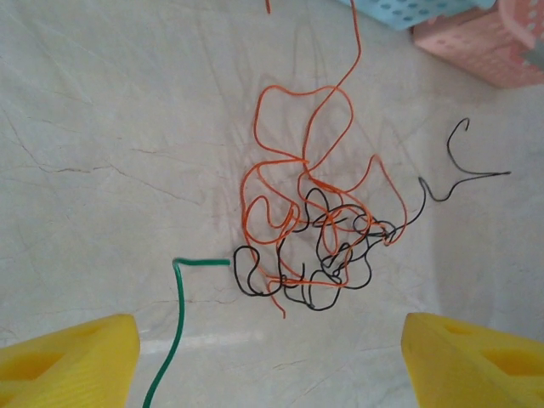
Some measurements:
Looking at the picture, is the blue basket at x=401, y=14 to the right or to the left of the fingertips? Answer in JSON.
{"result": "right"}
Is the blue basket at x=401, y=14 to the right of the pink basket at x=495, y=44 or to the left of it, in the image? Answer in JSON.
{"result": "left"}
